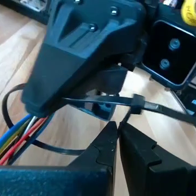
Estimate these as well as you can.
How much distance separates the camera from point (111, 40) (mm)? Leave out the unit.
108
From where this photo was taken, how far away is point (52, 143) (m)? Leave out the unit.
0.180
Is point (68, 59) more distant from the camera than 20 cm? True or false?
false
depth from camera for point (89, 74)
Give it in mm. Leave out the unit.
109
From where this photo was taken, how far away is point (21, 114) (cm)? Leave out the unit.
19.0
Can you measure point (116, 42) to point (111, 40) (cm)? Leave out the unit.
0.4
